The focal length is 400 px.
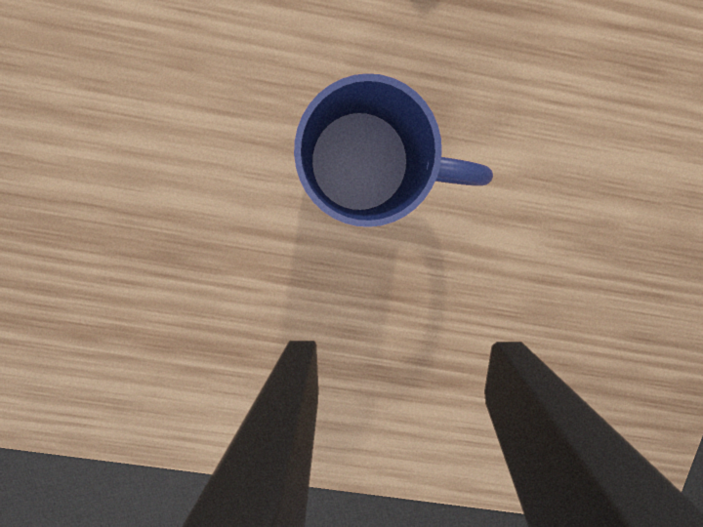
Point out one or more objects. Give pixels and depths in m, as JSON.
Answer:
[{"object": "mug", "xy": [374, 151], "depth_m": 0.255}]

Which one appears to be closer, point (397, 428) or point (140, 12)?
point (140, 12)

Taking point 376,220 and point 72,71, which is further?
point 72,71

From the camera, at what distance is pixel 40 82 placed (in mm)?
245

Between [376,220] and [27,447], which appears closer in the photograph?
[376,220]

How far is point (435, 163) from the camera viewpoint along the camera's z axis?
17.9cm

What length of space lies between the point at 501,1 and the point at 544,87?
0.058 meters

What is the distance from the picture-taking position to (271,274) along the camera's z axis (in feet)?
0.895

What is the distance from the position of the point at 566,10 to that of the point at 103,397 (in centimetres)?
40.4

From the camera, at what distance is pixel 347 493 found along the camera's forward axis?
1.017 ft

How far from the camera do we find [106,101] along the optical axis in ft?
0.815

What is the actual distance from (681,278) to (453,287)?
0.533 feet

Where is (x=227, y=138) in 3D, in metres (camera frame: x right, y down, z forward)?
(-0.079, -0.080, 0.255)

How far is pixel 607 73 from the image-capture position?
25.4cm

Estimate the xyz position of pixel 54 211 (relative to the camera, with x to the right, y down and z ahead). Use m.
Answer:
(-0.195, -0.034, 0.260)

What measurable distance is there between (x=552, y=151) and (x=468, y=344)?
0.143m

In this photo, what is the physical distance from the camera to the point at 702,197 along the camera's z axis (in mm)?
271

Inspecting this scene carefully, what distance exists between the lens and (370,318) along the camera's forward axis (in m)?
0.281
